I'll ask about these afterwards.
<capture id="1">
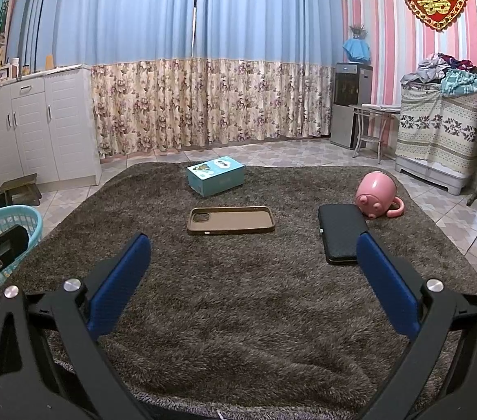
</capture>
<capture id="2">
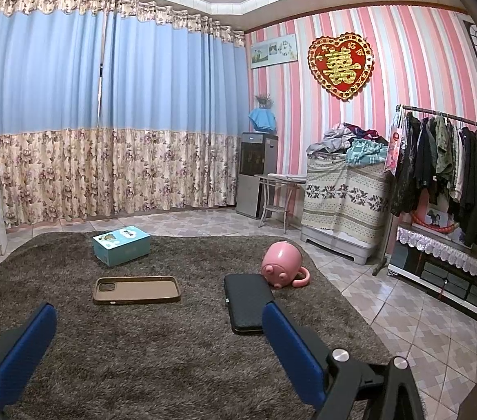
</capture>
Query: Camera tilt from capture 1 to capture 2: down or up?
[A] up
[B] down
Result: [A]
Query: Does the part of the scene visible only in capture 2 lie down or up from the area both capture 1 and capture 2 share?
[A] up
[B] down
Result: [A]
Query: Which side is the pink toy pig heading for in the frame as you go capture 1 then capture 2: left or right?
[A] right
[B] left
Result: [B]
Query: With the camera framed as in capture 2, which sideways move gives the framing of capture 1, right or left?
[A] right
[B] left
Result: [B]
